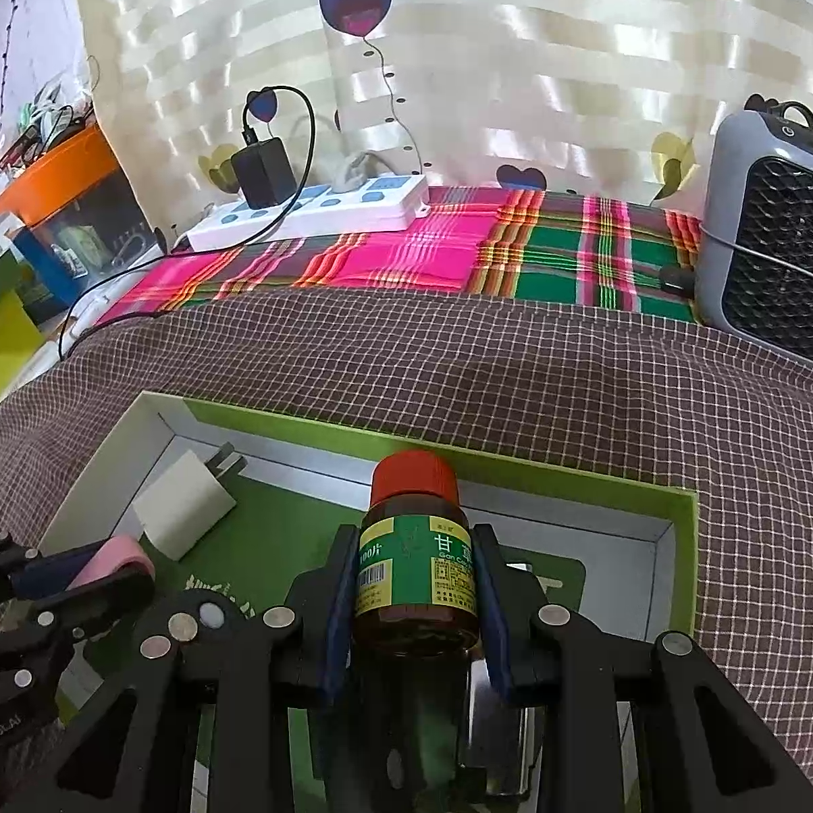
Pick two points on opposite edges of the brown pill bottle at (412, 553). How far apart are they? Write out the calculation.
Physical span ~ 2.9 cm
Edges: (359, 553), (472, 553)
Span in the image = 472 - 359 = 113 px
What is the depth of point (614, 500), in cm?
11.4
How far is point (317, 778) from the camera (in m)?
0.095
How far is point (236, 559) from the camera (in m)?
0.151
